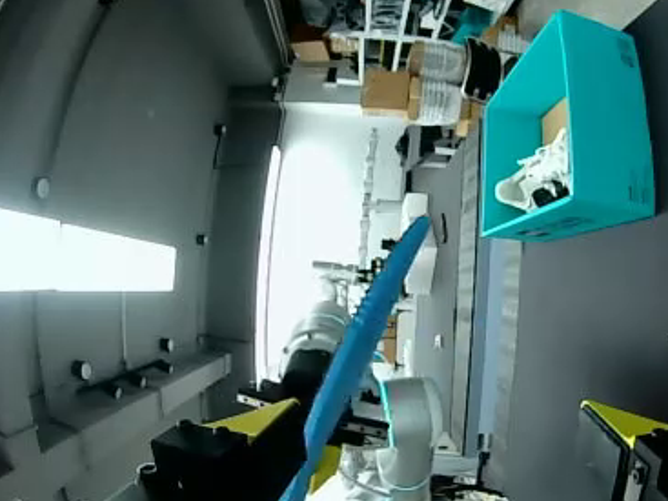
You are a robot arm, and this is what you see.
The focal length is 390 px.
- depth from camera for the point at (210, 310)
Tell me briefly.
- The point at (210, 310) lies at roughly 4.98 m from the camera.
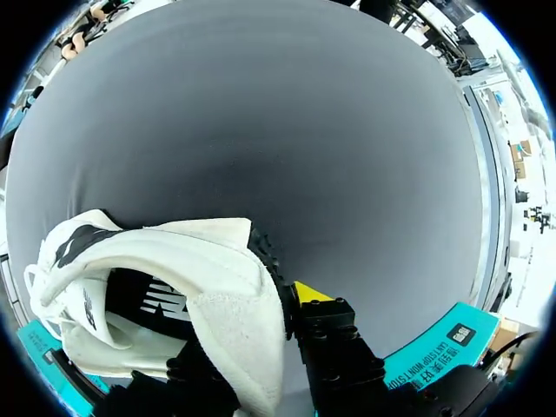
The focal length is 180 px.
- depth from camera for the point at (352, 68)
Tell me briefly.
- The point at (352, 68) lies at roughly 0.16 m from the camera.
